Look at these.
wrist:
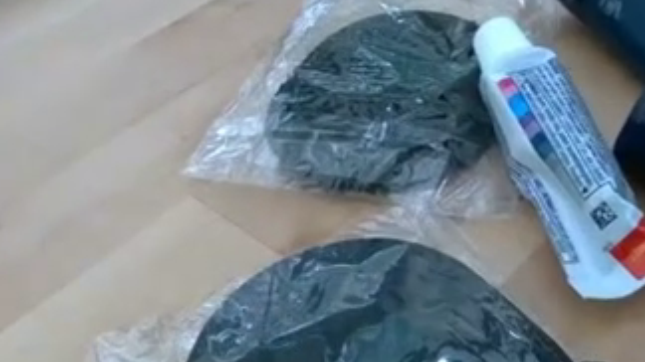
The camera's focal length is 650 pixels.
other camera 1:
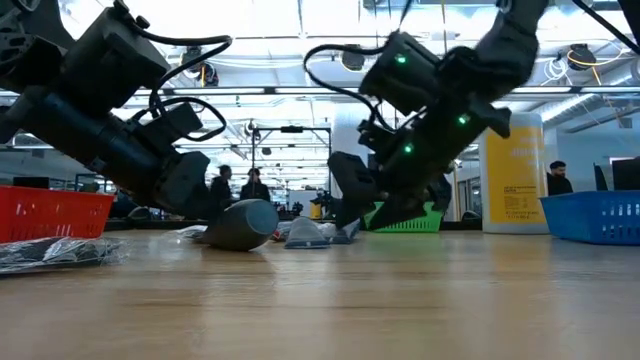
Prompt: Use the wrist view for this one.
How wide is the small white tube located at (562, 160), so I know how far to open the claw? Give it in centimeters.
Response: Approx. 2.4 cm

